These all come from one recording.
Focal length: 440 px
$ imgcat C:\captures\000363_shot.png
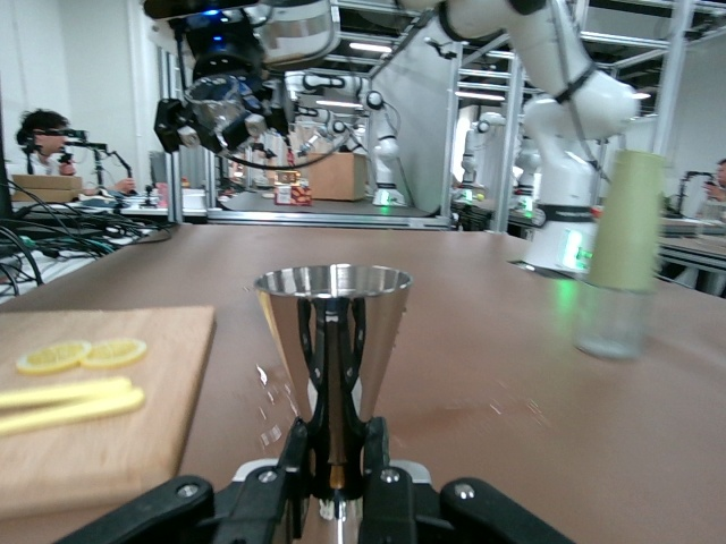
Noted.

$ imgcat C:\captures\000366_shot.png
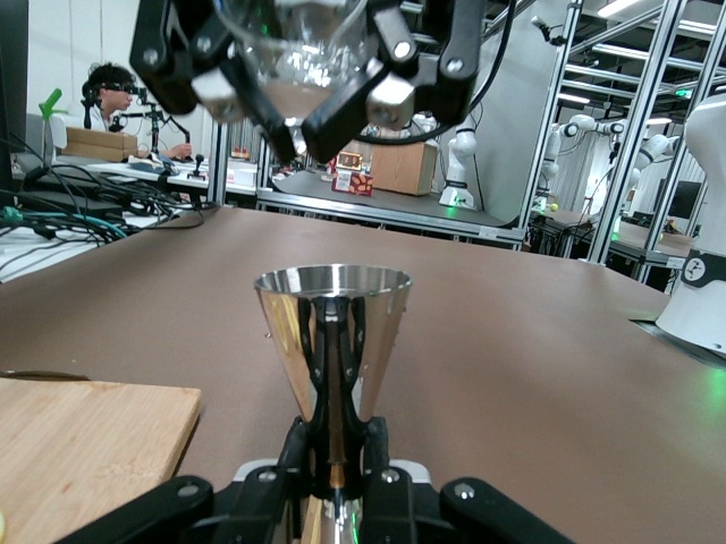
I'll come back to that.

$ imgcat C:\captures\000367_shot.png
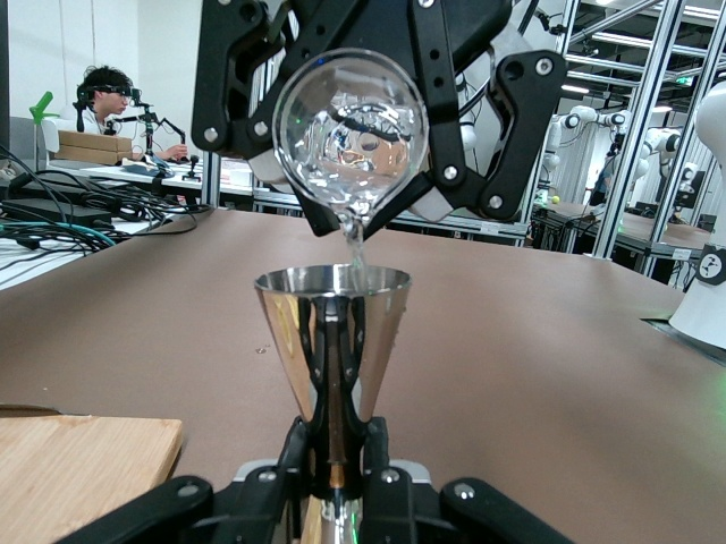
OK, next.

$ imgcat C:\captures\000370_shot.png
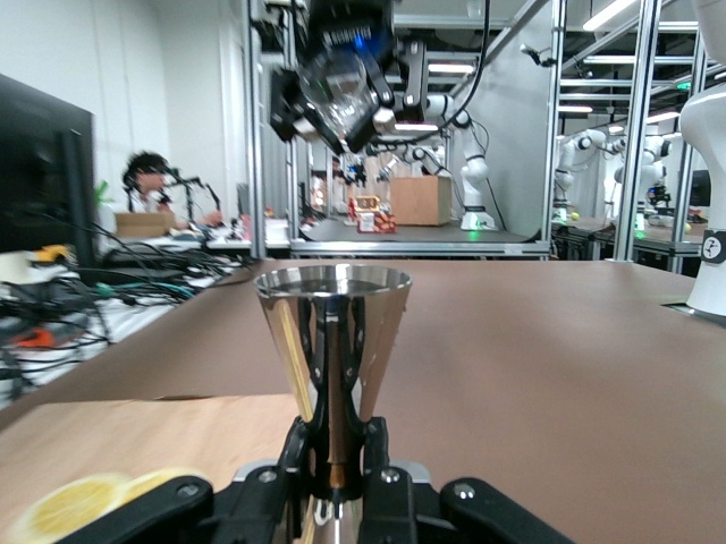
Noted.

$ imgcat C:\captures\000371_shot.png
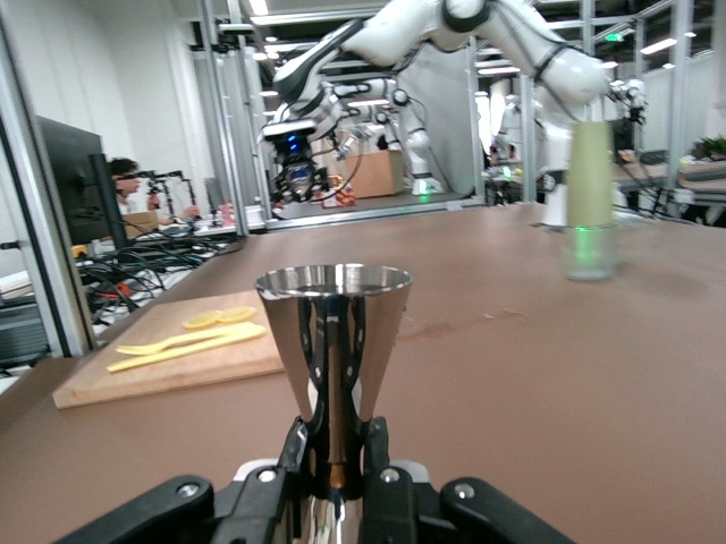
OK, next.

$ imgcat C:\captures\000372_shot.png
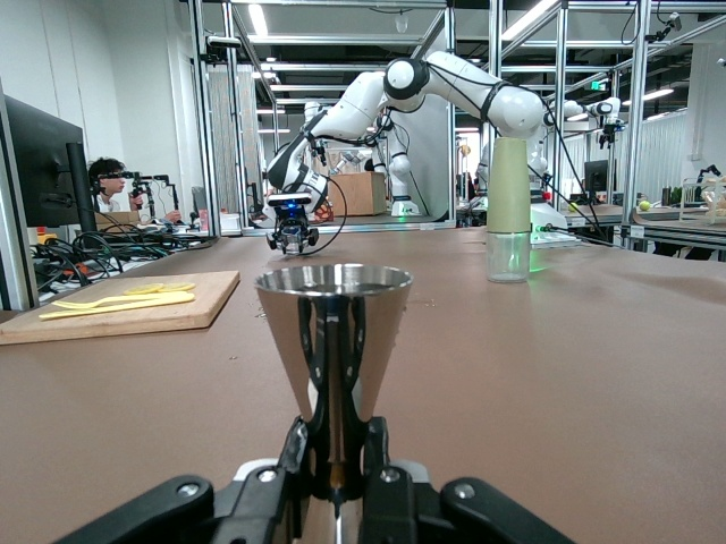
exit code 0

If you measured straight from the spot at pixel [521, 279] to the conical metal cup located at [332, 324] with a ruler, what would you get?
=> 67.4 cm
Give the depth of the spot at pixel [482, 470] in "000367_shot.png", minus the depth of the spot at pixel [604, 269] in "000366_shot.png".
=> -98.3 cm
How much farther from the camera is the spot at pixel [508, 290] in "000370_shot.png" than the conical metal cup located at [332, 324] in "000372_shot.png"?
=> 86.5 cm
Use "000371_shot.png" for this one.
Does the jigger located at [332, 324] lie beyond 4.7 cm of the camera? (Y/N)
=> Y
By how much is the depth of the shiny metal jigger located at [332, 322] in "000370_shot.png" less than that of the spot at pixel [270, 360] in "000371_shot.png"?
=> 36.1 cm
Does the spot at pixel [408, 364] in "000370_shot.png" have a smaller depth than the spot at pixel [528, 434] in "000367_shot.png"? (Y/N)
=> N
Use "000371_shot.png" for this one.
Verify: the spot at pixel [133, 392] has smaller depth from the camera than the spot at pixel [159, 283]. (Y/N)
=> Y
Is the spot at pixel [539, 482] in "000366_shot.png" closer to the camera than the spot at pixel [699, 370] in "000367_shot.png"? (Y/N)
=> Y
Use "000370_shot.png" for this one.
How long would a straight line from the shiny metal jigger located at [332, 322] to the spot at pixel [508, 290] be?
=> 92.7 cm
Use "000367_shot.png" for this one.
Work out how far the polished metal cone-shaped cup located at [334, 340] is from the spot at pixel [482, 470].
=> 26.2 cm
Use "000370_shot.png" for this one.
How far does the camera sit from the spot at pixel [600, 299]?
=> 88.9 cm
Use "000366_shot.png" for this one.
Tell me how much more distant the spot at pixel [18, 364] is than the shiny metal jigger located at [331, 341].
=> 24.9 cm
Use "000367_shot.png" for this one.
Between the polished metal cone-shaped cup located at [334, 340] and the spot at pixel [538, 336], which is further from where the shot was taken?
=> the spot at pixel [538, 336]
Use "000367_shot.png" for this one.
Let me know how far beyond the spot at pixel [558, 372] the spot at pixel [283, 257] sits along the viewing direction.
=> 32.9 cm
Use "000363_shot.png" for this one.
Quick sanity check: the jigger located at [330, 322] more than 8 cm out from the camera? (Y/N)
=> Y
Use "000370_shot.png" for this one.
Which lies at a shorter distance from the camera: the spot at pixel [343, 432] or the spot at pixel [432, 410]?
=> the spot at pixel [343, 432]
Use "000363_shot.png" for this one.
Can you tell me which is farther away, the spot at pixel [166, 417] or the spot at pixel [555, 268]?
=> the spot at pixel [555, 268]
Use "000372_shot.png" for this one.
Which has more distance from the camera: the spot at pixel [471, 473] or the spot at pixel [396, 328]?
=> the spot at pixel [471, 473]
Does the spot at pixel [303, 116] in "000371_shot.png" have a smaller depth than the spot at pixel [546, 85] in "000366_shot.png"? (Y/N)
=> Y
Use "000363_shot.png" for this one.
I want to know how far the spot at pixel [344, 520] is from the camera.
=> 12.1 cm
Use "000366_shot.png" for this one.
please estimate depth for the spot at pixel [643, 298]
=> 100.1 cm
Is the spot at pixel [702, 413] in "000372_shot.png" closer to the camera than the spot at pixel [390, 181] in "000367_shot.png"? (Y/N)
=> N
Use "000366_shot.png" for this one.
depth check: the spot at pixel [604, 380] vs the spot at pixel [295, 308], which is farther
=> the spot at pixel [604, 380]
